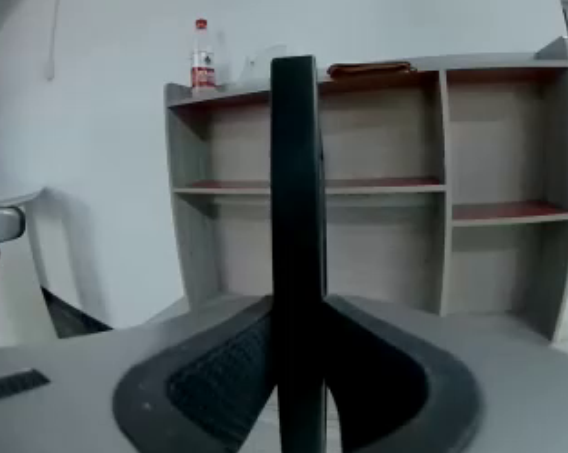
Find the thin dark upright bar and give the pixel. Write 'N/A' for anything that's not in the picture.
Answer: column 296, row 270
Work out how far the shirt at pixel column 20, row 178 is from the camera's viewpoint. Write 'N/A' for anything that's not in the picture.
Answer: N/A
